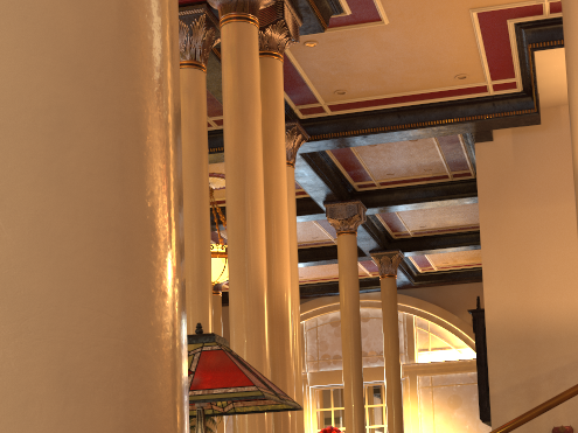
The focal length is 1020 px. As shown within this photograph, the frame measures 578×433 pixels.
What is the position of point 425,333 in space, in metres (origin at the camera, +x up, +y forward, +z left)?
(-2.98, 25.84, -3.54)

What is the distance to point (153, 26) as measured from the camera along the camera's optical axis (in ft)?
2.38

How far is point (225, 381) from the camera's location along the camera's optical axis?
174 cm

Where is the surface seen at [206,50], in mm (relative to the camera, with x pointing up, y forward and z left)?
(1683, 11067, 862)

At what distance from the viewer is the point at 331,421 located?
2600cm

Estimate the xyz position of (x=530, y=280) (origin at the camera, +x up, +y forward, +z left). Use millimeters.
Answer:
(-907, 14454, -3495)

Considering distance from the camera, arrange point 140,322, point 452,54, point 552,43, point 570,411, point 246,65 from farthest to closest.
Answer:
point 570,411
point 452,54
point 552,43
point 246,65
point 140,322

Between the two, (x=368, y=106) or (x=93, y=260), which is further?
(x=368, y=106)

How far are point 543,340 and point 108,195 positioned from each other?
14.2 metres

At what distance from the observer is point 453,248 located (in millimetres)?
21721

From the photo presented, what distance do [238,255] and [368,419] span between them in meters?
17.2

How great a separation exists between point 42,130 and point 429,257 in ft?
77.3

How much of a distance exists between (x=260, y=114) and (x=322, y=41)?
9.50 feet

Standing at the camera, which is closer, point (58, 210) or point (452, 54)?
point (58, 210)

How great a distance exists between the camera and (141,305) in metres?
0.66

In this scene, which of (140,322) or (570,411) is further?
(570,411)

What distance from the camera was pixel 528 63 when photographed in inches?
511

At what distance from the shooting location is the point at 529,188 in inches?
583

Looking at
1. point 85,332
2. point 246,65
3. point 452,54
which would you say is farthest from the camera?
point 452,54

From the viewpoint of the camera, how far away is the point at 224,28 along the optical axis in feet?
32.7

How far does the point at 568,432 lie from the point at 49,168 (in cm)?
1373

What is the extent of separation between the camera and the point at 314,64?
13.1m

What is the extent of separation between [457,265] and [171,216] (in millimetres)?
24480
